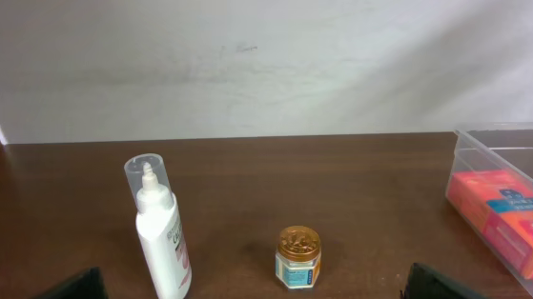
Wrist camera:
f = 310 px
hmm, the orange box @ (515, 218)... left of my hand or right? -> Looks like right.
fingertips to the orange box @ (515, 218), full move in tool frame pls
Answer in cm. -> Move 25.1 centimeters right, 10.1 centimeters down and 17.9 centimeters forward.
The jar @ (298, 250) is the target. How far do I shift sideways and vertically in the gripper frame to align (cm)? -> To center the jar @ (298, 250) on the tool axis, the gripper moves 3.6 centimeters right and 11.5 centimeters down.
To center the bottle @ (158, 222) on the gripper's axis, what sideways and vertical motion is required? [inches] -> To line the gripper up with the bottle @ (158, 222) in its own frame, it should move 3.0 inches left and 2.7 inches down.
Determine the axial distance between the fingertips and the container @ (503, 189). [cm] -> Roughly 20.5 centimeters.
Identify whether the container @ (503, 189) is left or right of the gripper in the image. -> Right!
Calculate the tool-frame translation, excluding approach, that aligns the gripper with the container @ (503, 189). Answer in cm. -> To line the gripper up with the container @ (503, 189) in its own frame, it should move 25.2 centimeters right and 8.3 centimeters down.
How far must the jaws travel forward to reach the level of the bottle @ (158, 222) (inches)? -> Roughly 5.0 inches ahead of the tips.
